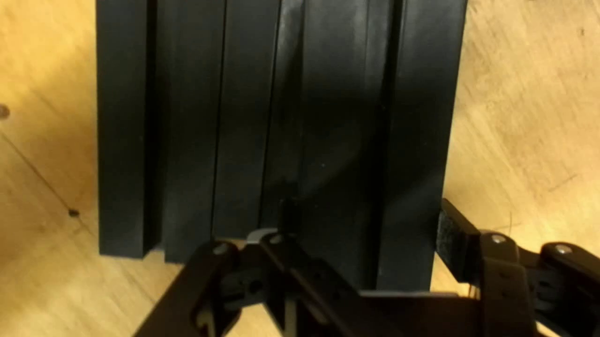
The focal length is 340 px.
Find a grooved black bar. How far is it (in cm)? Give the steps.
Position in the image: (251, 21)
Edge pixels: (220, 115), (268, 120)
Span in pixels = √((268 − 220)² + (120 − 115)²) = 48 px
Real span ≈ 2.5 cm
Distance = focal length × real span ÷ span in pixels = 340 × 2.5 ÷ 48 = 17.7 cm
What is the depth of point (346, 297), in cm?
8.6
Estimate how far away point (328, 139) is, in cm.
14.1
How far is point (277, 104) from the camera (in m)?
0.177
